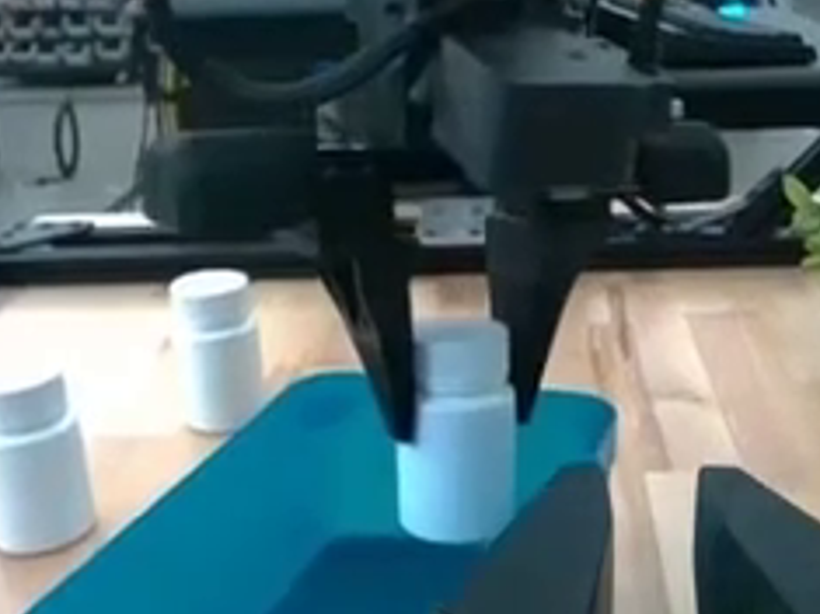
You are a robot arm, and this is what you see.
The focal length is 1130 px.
**Question:** Would the white pill bottle make it through a 1.4 centimetres-wide passage? (yes/no)
**Answer:** no

**Question:** What is the depth value of the white pill bottle (cm)?
**Answer:** 37

**Question:** What's the overall length of the white pill bottle (cm)?
**Answer:** 7

